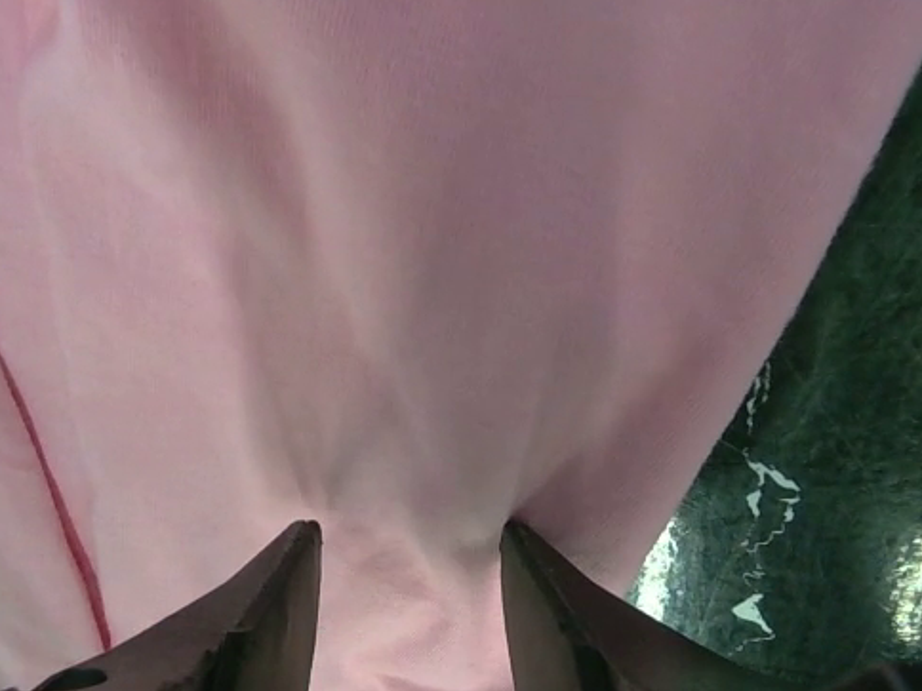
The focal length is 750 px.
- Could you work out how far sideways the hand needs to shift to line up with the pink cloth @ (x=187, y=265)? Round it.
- 4 centimeters left
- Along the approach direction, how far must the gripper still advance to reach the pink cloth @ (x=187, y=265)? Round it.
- 2 centimeters
